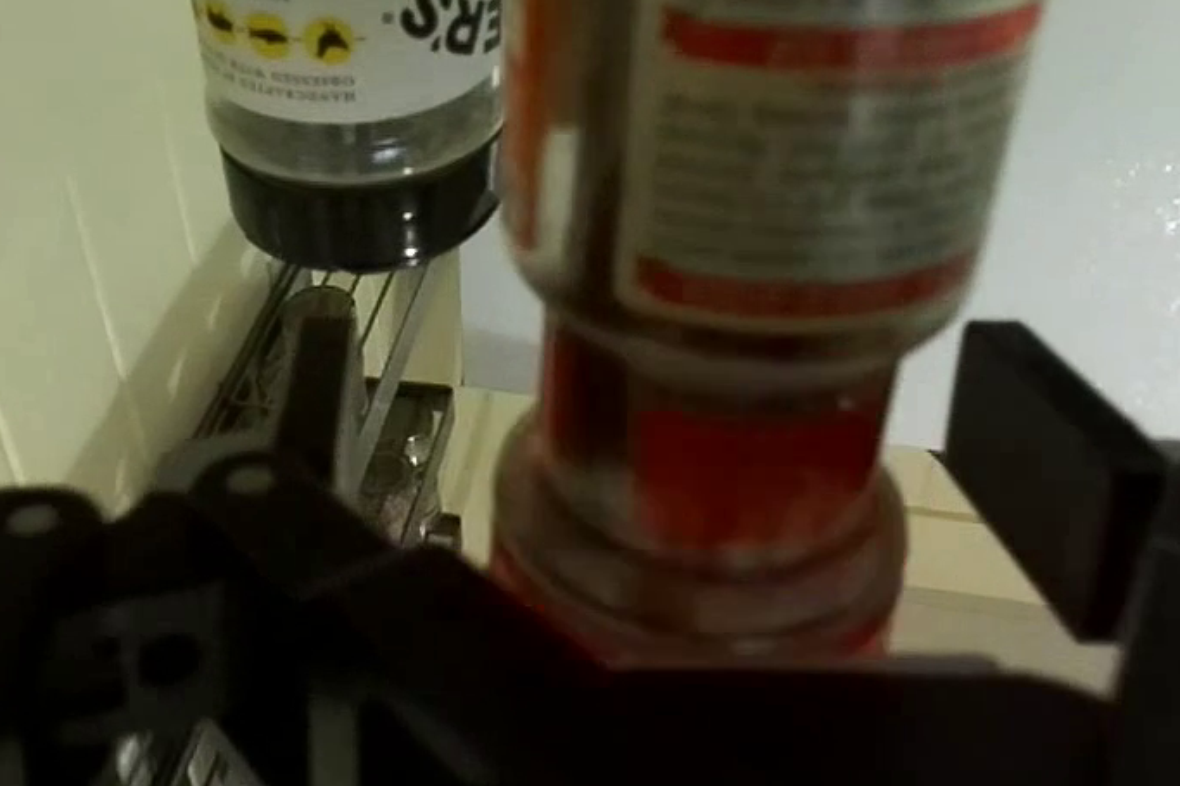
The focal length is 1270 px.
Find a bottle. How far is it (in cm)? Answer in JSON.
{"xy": [802, 9], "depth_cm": 8.3}
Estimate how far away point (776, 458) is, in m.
0.108
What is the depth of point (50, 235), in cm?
46.7
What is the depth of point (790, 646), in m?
0.114
